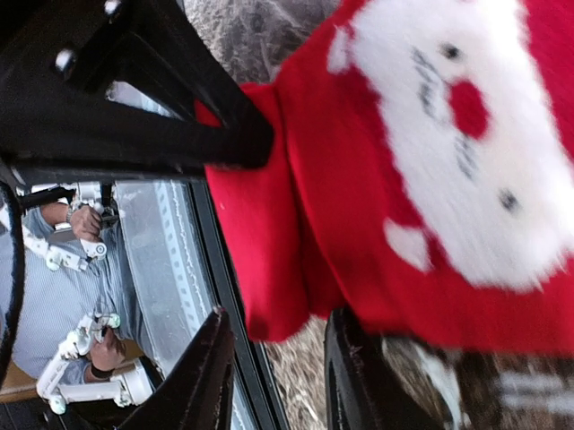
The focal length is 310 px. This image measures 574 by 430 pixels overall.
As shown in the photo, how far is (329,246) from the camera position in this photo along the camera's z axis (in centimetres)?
8.2

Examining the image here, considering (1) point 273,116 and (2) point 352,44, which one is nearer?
(2) point 352,44

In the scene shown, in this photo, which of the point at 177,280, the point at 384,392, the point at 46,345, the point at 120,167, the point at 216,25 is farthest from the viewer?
the point at 46,345

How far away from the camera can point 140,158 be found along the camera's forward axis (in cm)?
6.9

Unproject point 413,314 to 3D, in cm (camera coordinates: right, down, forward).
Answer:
(3.2, 2.3, 6.5)

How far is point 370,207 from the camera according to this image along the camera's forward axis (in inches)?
2.78

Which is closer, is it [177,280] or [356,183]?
[356,183]

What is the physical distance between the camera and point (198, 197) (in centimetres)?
17.6

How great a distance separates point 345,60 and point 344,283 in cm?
5.7

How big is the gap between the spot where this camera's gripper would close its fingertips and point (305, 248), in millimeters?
23

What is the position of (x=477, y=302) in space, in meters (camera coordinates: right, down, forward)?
(0.040, 0.017, 0.051)

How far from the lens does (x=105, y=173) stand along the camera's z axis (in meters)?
0.071

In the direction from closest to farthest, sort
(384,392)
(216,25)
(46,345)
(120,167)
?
(384,392), (120,167), (216,25), (46,345)

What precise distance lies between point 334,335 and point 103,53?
10.2 cm

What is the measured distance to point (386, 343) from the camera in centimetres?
7.8

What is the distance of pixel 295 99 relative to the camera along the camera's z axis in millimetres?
84

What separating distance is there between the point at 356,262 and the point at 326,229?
1.2cm

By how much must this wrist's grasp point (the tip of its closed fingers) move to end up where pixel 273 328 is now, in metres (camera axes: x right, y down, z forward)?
(-0.002, 0.004, 0.009)

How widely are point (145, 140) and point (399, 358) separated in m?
0.088

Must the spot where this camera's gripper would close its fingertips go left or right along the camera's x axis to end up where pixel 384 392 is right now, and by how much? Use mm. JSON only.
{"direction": "right", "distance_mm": 17}

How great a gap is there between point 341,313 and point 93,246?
866 millimetres

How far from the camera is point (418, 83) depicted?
54 millimetres

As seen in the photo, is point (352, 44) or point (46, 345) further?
point (46, 345)

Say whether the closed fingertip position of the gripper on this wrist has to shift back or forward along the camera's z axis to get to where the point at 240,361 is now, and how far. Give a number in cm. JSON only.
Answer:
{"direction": "forward", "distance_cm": 8.9}

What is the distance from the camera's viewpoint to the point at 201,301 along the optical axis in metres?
0.194

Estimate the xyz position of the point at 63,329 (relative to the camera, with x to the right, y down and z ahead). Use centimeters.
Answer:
(-64.6, 34.2, 72.7)

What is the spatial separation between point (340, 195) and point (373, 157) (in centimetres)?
1.4
